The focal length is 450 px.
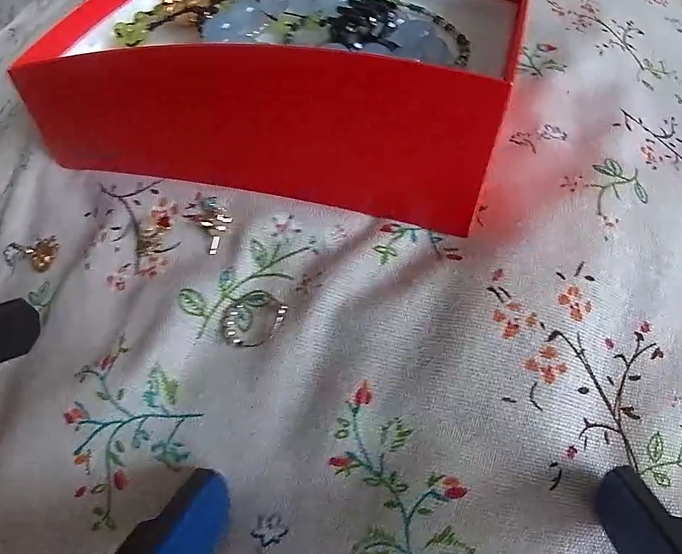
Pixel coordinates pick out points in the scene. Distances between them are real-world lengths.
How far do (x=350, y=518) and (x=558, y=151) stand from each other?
0.462 feet

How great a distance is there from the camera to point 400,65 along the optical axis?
0.305 ft

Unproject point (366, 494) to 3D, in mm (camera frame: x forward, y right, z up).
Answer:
(99, 5, -52)

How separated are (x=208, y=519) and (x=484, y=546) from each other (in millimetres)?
66

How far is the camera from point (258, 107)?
0.384ft

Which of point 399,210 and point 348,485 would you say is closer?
point 348,485

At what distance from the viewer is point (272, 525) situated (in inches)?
3.85

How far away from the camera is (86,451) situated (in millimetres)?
109

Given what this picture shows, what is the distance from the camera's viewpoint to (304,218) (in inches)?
5.57

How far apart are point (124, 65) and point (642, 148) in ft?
0.61

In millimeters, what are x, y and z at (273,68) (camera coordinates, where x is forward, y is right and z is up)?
(104, -18, 53)

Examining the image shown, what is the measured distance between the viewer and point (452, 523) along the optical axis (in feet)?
0.30

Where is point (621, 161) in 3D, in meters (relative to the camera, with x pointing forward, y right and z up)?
(0.142, 0.103, 0.048)

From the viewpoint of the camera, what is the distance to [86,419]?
112mm

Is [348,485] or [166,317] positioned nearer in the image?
[348,485]

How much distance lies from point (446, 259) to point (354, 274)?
0.089 feet

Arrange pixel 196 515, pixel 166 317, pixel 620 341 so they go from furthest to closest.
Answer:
1. pixel 166 317
2. pixel 620 341
3. pixel 196 515

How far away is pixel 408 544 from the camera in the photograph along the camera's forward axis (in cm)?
9.0

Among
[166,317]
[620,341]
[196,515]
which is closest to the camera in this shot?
[196,515]

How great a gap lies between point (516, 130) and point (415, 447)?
0.402 feet

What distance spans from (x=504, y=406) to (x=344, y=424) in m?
0.04

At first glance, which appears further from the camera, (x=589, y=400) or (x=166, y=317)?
(x=166, y=317)

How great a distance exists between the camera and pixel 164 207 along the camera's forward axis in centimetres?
15.0
